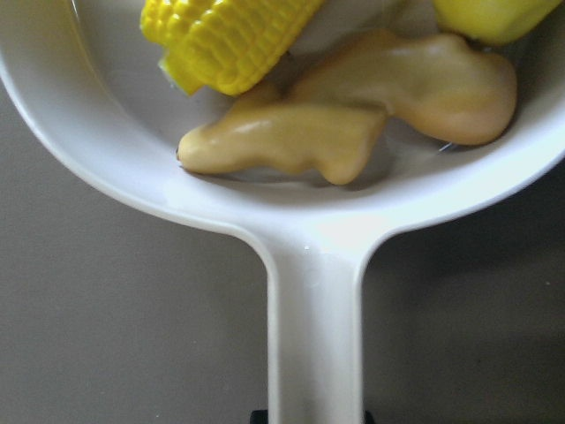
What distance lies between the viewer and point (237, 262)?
0.194 m

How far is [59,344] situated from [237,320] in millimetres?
85

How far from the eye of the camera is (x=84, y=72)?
6.82 inches

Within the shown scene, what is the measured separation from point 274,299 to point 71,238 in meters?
0.116

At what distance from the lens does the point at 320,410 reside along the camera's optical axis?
0.410 ft

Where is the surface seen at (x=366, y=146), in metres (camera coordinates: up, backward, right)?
(0.027, -0.162, 0.033)

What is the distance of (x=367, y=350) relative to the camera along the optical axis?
0.200 metres

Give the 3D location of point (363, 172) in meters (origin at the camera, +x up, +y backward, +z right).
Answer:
(0.019, -0.182, 0.036)

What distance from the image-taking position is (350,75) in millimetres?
161

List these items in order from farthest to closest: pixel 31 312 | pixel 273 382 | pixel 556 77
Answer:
pixel 31 312 → pixel 556 77 → pixel 273 382

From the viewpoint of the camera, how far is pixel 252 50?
0.148 meters

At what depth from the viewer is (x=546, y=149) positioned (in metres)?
0.138

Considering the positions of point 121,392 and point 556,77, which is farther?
point 121,392

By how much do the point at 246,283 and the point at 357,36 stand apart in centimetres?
11.8

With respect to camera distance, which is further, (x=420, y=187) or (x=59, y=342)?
(x=59, y=342)

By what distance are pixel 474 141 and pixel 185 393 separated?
173 mm

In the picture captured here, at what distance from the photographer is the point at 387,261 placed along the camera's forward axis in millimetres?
196

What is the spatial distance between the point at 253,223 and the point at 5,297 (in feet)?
0.437

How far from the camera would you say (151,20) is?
0.479 ft

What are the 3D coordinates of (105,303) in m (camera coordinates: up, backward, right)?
(-0.042, -0.194, -0.084)

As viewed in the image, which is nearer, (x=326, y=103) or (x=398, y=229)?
(x=398, y=229)

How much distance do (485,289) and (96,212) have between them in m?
0.188

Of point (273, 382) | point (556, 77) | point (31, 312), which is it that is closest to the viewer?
point (273, 382)
